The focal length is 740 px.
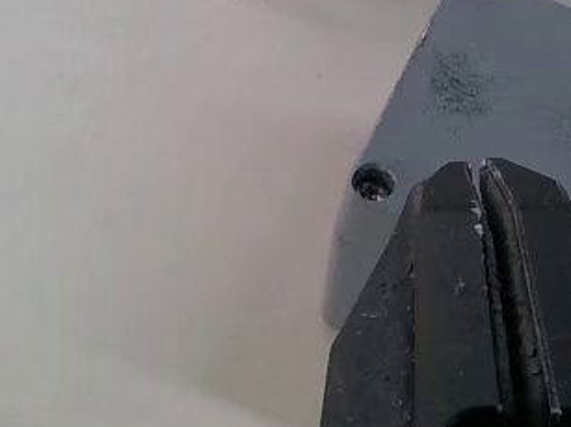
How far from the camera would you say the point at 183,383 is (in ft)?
0.518

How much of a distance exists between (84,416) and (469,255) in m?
0.106

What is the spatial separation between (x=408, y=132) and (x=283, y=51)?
0.081 m

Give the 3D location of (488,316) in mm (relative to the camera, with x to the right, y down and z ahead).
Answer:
(18, 9, 64)

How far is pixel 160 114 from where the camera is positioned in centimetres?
19.3

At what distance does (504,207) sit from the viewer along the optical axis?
0.249 ft

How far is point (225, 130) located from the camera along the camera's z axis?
0.191 metres

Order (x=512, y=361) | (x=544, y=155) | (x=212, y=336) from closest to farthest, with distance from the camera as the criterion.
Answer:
(x=512, y=361) < (x=544, y=155) < (x=212, y=336)

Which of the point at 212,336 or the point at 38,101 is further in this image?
the point at 38,101

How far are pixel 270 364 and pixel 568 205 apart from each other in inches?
3.84

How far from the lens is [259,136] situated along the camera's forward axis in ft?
0.626

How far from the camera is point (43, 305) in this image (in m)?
0.166

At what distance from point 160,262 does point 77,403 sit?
3.3 cm

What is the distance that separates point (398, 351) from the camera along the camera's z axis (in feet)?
0.212

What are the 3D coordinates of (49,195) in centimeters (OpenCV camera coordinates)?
(-5.3, -0.5, 18.0)

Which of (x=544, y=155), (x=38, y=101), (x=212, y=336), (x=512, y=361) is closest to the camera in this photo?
(x=512, y=361)

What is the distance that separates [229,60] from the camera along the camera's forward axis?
205 mm

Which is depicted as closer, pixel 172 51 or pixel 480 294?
pixel 480 294

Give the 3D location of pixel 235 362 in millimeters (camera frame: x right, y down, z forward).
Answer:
(-10, 30, 160)

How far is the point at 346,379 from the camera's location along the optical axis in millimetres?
64

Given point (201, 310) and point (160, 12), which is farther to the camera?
point (160, 12)

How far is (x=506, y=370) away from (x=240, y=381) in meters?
0.103

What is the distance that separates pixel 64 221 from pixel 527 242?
12.9 centimetres
